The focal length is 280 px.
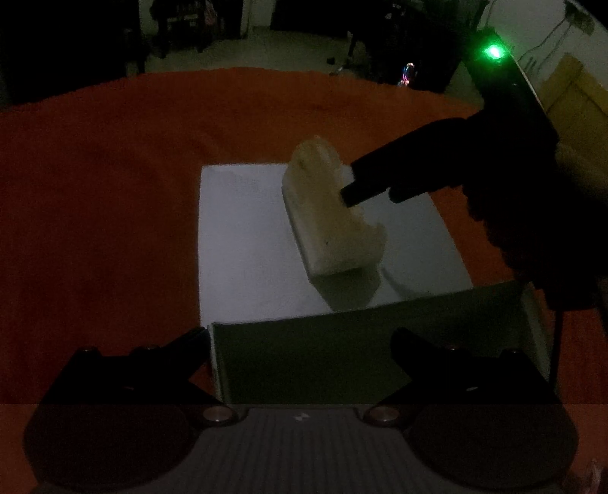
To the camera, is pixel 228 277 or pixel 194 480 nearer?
pixel 194 480

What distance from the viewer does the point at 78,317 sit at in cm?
25.2

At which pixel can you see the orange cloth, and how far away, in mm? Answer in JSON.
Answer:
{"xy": [105, 197], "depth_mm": 339}

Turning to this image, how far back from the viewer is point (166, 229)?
337 mm

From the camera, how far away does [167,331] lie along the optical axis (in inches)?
10.91

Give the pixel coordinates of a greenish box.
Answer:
(341, 357)

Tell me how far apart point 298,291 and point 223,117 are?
37.7 centimetres

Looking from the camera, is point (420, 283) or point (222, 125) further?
point (222, 125)

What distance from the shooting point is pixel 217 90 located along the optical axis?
0.516 m

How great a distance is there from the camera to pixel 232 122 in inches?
18.51

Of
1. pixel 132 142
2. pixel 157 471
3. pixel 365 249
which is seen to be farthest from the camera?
pixel 132 142

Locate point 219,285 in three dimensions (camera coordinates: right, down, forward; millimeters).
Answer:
(-94, 31, 289)

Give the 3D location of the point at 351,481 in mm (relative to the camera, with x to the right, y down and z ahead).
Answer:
(8, 39, 37)

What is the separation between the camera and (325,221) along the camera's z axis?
0.289 m

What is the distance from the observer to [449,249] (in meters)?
0.373

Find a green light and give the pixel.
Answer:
(493, 50)

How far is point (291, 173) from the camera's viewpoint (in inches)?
13.13

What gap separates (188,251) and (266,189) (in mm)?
130

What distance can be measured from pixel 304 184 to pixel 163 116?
0.359 meters

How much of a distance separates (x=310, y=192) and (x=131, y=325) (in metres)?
0.256
